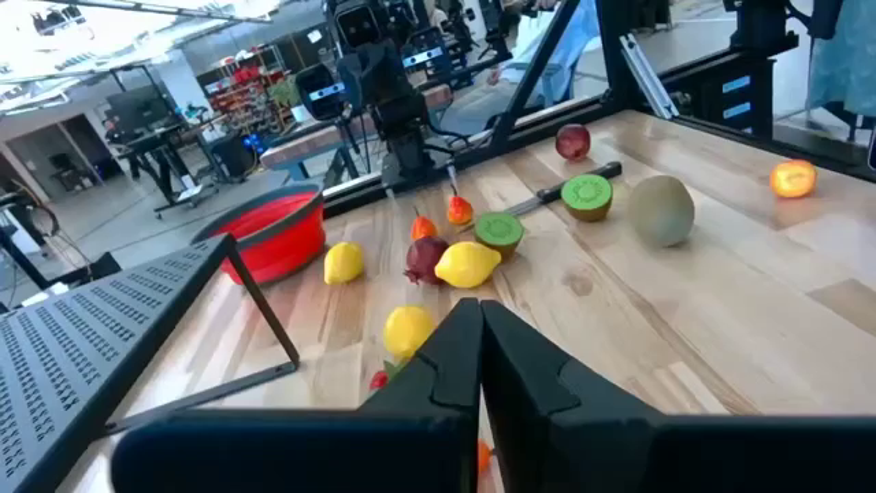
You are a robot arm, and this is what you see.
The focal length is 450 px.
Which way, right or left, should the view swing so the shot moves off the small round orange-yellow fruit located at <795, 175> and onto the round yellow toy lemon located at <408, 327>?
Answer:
left
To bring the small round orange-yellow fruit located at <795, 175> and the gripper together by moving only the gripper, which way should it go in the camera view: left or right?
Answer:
right
